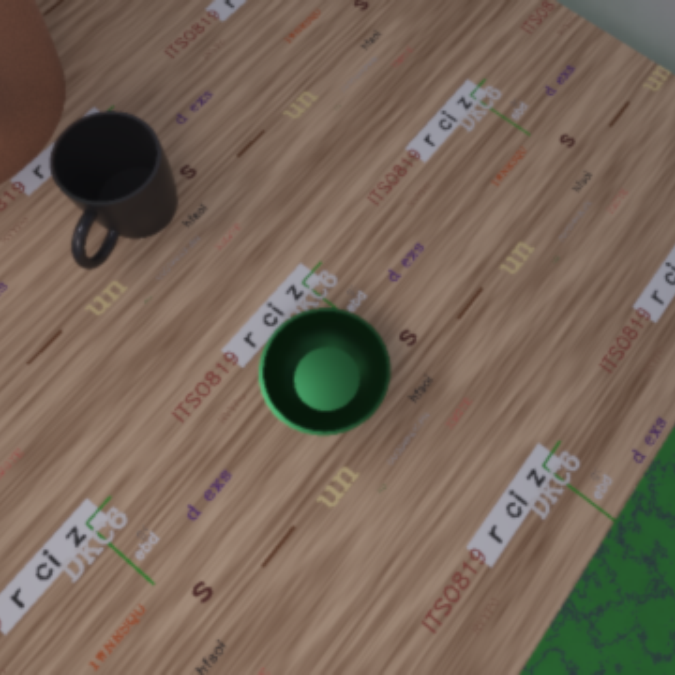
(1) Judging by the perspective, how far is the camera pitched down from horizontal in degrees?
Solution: About 73 degrees
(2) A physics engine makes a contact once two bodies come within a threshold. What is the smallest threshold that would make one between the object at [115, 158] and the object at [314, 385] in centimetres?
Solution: About 14.2 centimeters
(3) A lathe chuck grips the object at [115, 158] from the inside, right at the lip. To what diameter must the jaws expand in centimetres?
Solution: About 7.8 centimeters
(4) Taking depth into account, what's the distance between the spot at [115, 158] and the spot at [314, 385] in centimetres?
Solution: About 26.4 centimeters
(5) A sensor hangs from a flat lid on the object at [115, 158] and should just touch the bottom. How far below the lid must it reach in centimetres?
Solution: About 6.5 centimeters
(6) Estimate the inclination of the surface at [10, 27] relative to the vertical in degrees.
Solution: About 3 degrees
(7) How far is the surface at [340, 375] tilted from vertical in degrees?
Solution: About 90 degrees
